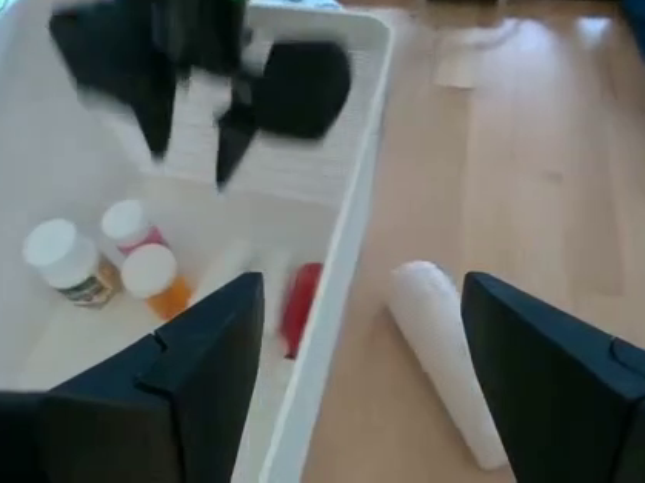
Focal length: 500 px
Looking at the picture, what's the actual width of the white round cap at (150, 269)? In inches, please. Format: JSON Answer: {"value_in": 1.8}
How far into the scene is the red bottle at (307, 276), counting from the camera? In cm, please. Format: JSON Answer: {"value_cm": 44.7}
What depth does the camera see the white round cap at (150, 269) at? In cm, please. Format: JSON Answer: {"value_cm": 42.1}
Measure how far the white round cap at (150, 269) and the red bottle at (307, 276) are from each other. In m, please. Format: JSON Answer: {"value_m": 0.136}
